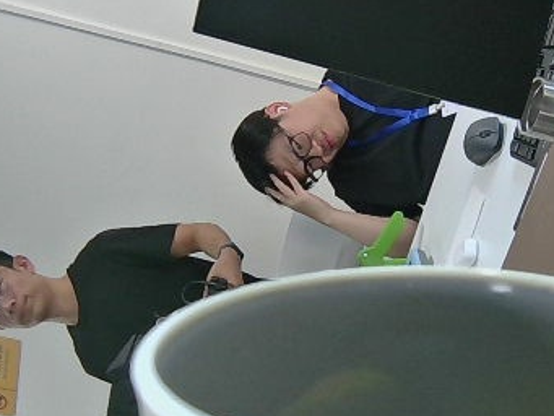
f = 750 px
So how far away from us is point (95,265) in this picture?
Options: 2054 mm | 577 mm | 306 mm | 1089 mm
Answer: 2054 mm
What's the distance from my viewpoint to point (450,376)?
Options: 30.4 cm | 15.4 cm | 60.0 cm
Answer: 15.4 cm
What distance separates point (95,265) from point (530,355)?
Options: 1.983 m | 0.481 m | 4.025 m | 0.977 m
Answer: 1.983 m
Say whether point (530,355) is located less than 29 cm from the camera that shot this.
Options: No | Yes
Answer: Yes
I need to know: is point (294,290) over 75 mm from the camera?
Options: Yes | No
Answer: Yes
